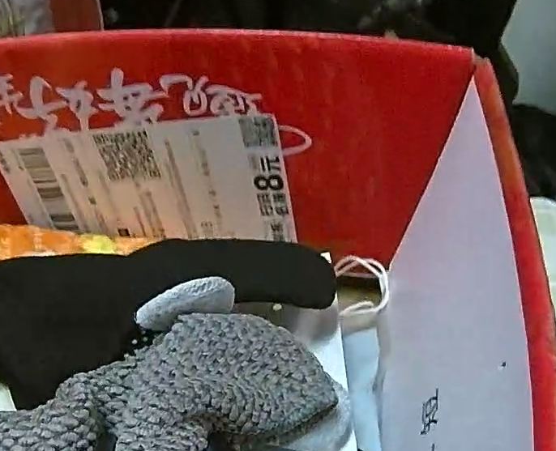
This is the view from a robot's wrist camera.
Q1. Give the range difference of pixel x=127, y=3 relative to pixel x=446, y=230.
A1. 77.9 centimetres

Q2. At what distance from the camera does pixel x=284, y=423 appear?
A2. 13.7 centimetres

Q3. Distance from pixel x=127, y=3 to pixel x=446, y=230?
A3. 91.9 centimetres

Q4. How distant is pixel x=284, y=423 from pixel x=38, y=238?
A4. 18.3 centimetres

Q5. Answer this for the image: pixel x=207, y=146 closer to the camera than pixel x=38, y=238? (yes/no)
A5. Yes

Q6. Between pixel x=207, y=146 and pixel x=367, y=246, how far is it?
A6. 8.0 centimetres

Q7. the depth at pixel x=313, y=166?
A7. 23.6 centimetres

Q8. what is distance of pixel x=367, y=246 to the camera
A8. 25.9 centimetres

